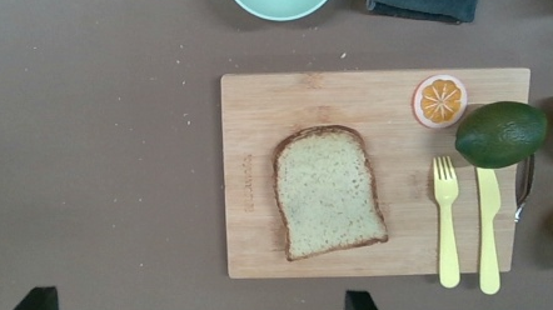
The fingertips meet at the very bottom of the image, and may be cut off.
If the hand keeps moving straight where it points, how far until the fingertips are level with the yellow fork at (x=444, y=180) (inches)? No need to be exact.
roughly 14 in
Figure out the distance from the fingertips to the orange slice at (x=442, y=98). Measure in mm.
roughly 425 mm
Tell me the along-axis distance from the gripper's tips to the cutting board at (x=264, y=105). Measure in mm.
roughly 367 mm
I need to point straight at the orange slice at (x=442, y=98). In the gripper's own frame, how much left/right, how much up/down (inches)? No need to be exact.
right: 9 in / up: 2 in
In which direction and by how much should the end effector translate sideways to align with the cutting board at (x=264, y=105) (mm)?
right: 42 mm
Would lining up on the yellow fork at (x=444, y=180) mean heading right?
yep
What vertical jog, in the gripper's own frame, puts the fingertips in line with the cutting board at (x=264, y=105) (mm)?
up: 39 mm
